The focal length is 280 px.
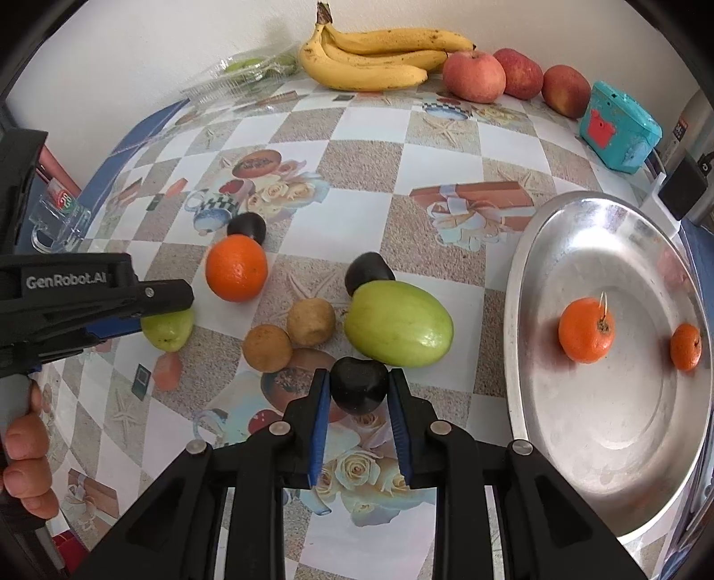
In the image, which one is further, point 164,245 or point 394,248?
point 164,245

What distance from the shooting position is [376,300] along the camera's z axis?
11.7cm

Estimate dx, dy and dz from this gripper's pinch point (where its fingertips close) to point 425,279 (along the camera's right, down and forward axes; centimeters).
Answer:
(4.0, -5.3, 2.6)

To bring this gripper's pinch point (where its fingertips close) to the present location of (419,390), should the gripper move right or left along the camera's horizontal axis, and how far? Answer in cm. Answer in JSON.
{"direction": "right", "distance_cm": 3.2}

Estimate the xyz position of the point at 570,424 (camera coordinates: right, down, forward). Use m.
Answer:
(0.123, 0.068, 0.110)

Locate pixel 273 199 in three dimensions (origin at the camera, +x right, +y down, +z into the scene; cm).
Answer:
(-6.4, -8.4, 19.5)

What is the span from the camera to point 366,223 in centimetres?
17.4

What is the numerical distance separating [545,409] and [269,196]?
24.0cm

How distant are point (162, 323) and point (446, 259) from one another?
6.87 inches

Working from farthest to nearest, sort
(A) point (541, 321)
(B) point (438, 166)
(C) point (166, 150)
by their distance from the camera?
(C) point (166, 150) > (B) point (438, 166) > (A) point (541, 321)

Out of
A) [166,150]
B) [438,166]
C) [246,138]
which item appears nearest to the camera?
[438,166]

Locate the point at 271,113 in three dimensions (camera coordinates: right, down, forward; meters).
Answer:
(-0.099, -0.230, 0.254)

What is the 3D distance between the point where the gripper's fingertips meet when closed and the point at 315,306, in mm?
43

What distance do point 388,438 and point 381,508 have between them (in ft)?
0.13

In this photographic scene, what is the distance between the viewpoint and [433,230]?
0.543ft

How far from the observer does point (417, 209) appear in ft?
0.57

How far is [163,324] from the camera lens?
132mm

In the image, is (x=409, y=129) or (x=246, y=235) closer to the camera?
(x=246, y=235)

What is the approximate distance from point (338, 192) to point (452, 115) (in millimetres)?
153

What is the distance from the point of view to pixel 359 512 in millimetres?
112

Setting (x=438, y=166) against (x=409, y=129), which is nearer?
(x=438, y=166)

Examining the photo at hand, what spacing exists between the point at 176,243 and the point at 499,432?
0.898 feet

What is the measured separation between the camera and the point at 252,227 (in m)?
0.17

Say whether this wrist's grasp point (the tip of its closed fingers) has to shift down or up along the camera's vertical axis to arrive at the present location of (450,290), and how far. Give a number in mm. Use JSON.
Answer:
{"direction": "up", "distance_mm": 46}

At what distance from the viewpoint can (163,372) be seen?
15.5 centimetres

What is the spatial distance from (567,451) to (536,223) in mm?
131

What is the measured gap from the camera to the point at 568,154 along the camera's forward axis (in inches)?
7.10
